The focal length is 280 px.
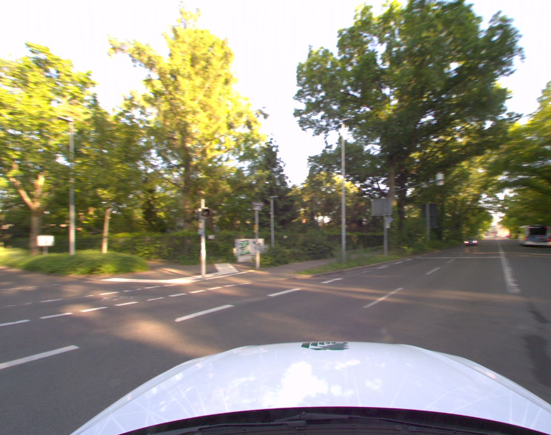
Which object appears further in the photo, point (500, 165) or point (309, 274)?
point (500, 165)

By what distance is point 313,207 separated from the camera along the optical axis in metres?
41.5

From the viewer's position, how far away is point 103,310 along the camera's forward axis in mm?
7411

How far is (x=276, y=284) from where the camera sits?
10.7 m

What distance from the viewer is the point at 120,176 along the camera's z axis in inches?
651

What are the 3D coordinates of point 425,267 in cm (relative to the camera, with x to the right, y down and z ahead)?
(796, 261, 1378)

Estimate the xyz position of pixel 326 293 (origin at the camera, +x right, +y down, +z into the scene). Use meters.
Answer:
(1.56, 2.26, 8.30)

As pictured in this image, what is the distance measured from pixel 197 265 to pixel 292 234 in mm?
8950

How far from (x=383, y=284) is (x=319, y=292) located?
248 cm

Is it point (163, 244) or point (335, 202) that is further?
point (335, 202)

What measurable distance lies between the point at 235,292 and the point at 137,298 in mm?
2788

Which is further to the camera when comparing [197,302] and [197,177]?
[197,177]

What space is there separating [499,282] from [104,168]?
1909 cm

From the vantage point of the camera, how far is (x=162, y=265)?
19285mm

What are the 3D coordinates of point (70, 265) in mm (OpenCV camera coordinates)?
(-9839, 2379, 15681)

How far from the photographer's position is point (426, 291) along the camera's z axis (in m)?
7.44

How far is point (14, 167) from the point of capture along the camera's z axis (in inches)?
834

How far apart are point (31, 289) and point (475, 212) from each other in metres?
78.9

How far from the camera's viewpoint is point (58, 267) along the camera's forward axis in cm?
1614

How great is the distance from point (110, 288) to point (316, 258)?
1169cm

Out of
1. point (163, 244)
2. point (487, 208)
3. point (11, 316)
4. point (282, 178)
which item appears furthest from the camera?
point (487, 208)

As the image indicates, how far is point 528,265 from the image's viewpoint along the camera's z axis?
39.0 ft

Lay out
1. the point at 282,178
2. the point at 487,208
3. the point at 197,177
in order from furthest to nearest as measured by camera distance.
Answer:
the point at 487,208
the point at 282,178
the point at 197,177
